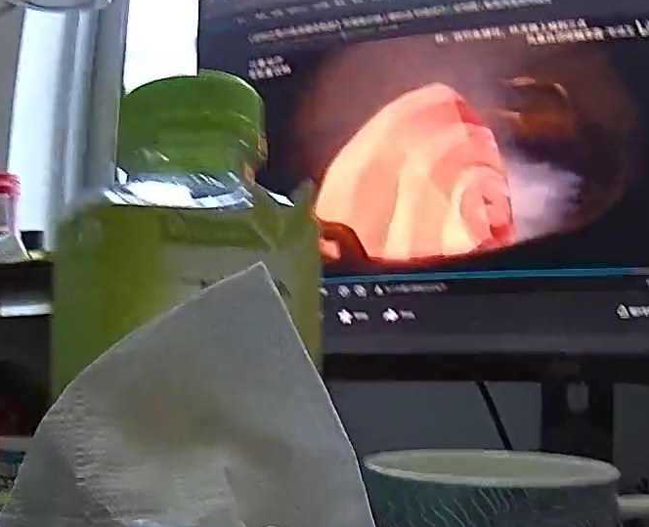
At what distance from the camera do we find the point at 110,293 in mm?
158

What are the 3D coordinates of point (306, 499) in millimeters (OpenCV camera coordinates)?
(-3, 40, 119)

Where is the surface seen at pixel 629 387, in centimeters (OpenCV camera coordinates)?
(25.5, 9.3, 56.5)

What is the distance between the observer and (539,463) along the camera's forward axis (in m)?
0.220

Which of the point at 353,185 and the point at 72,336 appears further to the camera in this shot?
the point at 353,185

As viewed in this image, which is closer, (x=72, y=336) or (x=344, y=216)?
(x=72, y=336)

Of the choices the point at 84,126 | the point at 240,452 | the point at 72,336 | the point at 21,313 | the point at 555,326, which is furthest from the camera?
the point at 84,126

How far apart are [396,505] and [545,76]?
40.8 cm

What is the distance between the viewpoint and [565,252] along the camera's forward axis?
0.489 meters

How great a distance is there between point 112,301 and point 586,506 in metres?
0.133

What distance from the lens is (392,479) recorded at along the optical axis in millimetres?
192

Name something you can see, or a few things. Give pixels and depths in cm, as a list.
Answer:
- tissue (200,457): 11.2 cm
- green cap (193,119): 17.4 cm

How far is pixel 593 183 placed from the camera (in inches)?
19.15

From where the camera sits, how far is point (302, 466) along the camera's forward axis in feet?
0.393

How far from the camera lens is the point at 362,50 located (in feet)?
1.867

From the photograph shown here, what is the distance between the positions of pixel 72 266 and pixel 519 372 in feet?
1.274

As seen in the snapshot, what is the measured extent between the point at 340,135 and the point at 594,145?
0.192m

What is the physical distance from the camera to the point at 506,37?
52.7 cm
